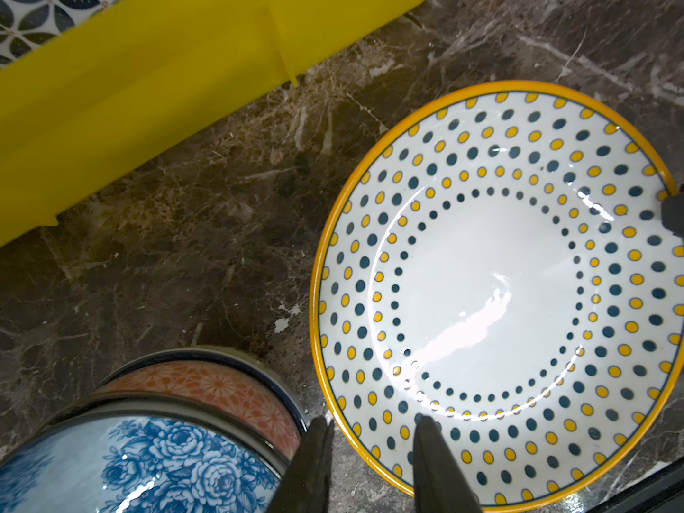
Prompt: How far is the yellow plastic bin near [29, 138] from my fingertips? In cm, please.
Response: 13.8 cm from the fingertips.

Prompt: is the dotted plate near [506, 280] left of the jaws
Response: no

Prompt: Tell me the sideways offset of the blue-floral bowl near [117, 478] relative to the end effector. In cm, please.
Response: It comes to 11.9 cm left.

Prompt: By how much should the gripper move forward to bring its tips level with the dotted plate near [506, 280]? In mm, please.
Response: 100 mm along the approach axis.

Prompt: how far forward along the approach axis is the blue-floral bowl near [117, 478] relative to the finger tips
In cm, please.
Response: 3.1 cm more.

